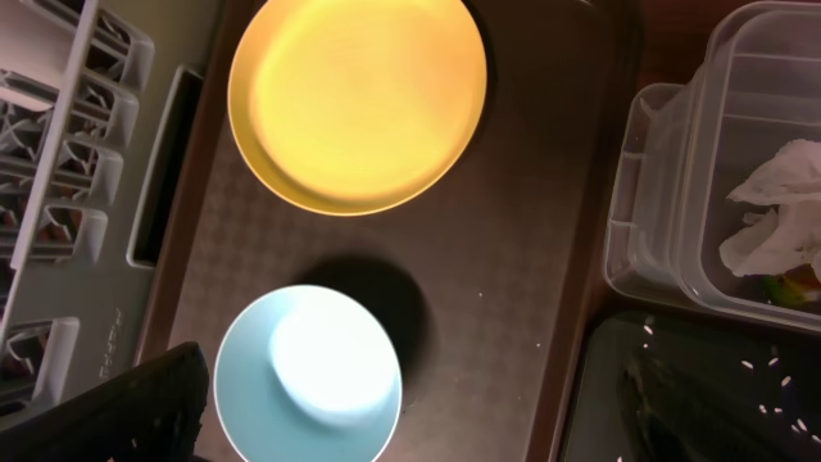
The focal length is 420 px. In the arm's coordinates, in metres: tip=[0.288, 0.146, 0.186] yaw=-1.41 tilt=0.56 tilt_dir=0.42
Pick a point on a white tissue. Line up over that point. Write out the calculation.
White tissue: pixel (774, 245)
Going straight down, the gripper lands at: (453, 313)
Error right in the image ≈ 0.175 m
Error up in the image ≈ 0.042 m
Image right, in the arm's axes = (cos(yaw), sin(yaw)) = (cos(-1.41), sin(-1.41)) = (0.160, -0.987)
Image up, in the arm's axes = (-sin(yaw), cos(yaw)) = (0.987, 0.160)
Move = error right × image right + error up × image up = 0.175 × (0.160, -0.987) + 0.042 × (0.987, 0.160) = (0.069, -0.166) m
Target = tip + move = (0.288, 0.146) + (0.069, -0.166) = (0.357, -0.020) m
Length of the move = √(0.069² + (-0.166)²) = 0.180 m
Lined up before moving (within 0.02 m)? 0.180 ≥ 0.02, so no
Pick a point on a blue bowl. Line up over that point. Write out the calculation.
Blue bowl: pixel (275, 434)
Going straight down, the gripper lands at: (453, 313)
Error right in the image ≈ -0.113 m
Error up in the image ≈ -0.077 m
Image right, in the arm's axes = (cos(yaw), sin(yaw)) = (cos(-1.41), sin(-1.41)) = (0.160, -0.987)
Image up, in the arm's axes = (-sin(yaw), cos(yaw)) = (0.987, 0.160)
Move = error right × image right + error up × image up = -0.113 × (0.160, -0.987) + (-0.077) × (0.987, 0.160) = (-0.094, 0.099) m
Target = tip + move = (0.288, 0.146) + (-0.094, 0.099) = (0.194, 0.245) m
Length of the move = √((-0.094)² + 0.099²) = 0.137 m
Lined up before moving (within 0.02 m)? 0.137 ≥ 0.02, so no
